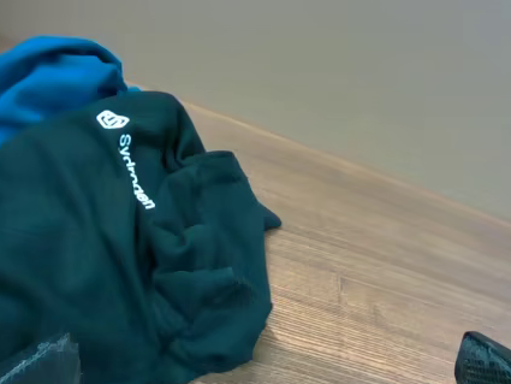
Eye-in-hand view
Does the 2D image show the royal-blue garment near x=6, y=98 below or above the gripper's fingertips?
Above.
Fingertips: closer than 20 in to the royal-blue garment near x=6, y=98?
Yes.
